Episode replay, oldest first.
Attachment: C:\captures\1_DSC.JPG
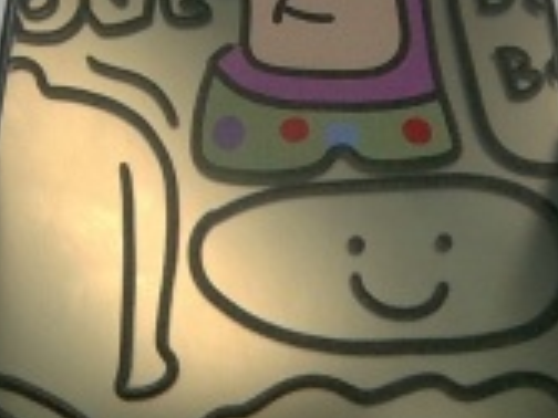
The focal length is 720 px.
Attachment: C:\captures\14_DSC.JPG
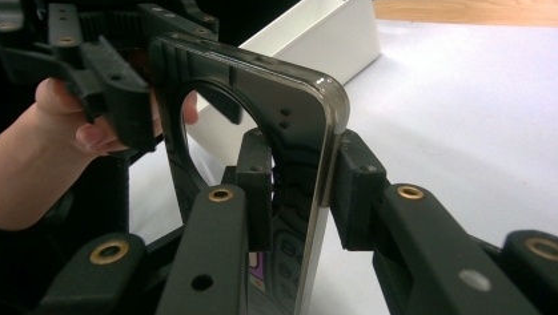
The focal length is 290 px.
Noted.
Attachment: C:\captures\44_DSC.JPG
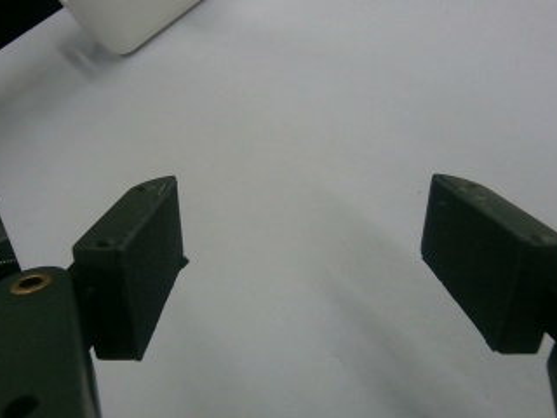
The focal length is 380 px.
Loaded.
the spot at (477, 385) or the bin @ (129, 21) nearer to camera The spot at (477, 385).
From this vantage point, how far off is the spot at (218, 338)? It's roughly 173 millimeters from the lens.
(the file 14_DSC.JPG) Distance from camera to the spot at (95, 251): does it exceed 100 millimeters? No.
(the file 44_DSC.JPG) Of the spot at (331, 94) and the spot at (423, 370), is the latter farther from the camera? No.
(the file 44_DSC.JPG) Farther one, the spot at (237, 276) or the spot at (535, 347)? The farther one is the spot at (237, 276).
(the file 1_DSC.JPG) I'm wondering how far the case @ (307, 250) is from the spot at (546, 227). Around 26 millimeters, point to point.
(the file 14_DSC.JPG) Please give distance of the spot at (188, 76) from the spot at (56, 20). About 62 millimeters, straight-line.
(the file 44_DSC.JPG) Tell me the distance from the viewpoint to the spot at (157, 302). 87 millimeters or so.
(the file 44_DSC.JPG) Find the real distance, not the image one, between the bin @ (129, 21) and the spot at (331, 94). Approximately 215 millimeters.
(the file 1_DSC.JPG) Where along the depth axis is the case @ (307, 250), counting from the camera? I'd say 78 millimeters.
